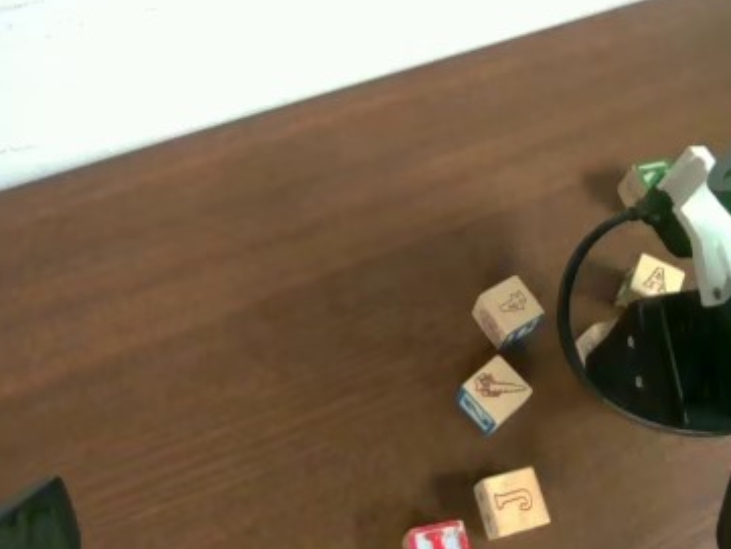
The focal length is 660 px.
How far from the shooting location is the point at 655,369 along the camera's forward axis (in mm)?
312

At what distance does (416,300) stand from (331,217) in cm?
8.7

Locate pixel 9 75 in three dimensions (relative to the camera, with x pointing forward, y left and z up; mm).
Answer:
(405, 214, 119)

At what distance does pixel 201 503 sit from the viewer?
0.376m

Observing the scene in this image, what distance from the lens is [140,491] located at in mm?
379

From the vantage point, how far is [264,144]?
1.625ft

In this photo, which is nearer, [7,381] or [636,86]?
[7,381]

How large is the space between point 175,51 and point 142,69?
25 mm

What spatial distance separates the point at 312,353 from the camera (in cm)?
41.9

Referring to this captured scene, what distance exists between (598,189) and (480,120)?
10.5cm

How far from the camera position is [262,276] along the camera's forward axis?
444 millimetres

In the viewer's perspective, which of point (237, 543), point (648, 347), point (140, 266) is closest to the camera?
point (648, 347)

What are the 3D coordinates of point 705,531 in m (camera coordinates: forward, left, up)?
(0.373, -0.200, -0.151)

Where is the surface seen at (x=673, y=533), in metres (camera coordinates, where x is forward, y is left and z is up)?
(0.372, -0.180, -0.152)

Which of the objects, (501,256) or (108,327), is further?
(501,256)

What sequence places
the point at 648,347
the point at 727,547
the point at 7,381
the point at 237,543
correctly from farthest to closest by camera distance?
the point at 7,381 > the point at 237,543 > the point at 648,347 > the point at 727,547

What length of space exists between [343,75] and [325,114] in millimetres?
36

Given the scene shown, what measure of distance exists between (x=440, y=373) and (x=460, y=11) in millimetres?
284

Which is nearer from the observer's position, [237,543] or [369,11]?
[237,543]

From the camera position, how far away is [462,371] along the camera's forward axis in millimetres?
416

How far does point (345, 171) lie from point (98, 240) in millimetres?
177

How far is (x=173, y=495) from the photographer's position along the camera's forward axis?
1.239ft

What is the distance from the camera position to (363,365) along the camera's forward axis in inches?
16.39
